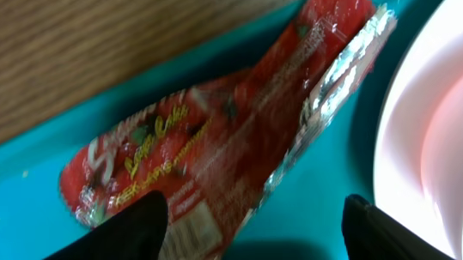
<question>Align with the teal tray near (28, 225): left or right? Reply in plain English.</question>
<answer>Aligning the TCP with the teal tray requires a shift to the left.</answer>
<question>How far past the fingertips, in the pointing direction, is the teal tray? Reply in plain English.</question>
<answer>In the pointing direction, the distance still to close between the jaws and the teal tray is 3.0 cm.</answer>
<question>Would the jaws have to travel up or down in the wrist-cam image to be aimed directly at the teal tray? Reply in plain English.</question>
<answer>As shown by the wrist cam, the gripper reaches the teal tray in aim by moving down.</answer>
